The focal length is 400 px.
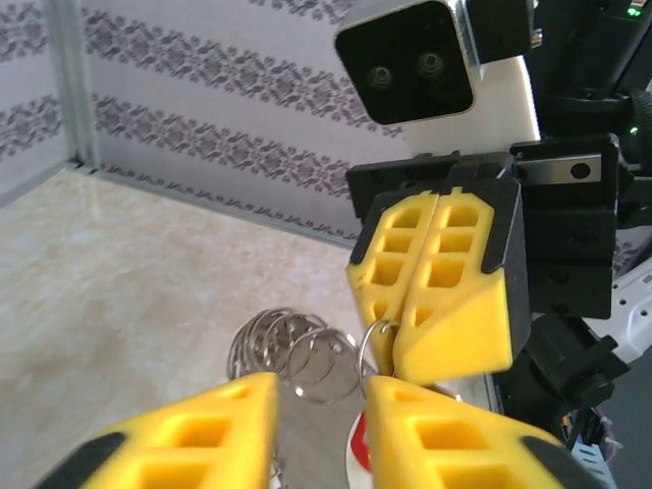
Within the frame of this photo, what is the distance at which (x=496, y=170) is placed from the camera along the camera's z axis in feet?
0.450

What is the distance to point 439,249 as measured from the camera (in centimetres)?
12.8

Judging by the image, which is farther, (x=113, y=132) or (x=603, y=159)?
(x=113, y=132)

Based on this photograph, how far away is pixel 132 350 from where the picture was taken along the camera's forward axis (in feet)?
1.430

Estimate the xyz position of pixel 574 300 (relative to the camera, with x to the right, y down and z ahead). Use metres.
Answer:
(0.099, 0.020, 0.154)

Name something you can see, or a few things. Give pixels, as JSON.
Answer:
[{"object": "keyring", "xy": [290, 357]}]

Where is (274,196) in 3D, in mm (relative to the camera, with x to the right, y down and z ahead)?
(-83, -96, 745)

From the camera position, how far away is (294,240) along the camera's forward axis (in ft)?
2.148

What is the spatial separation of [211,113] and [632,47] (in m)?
0.605

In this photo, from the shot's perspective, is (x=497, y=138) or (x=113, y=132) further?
(x=113, y=132)

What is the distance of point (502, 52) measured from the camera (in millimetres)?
128

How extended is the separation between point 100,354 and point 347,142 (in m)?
0.466

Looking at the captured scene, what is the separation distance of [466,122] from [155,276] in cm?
47.3

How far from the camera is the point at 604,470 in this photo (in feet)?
1.456

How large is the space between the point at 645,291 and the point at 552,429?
0.601 feet

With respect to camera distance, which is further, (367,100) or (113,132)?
(113,132)

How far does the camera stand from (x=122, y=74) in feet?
2.166

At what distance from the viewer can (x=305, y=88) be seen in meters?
0.622
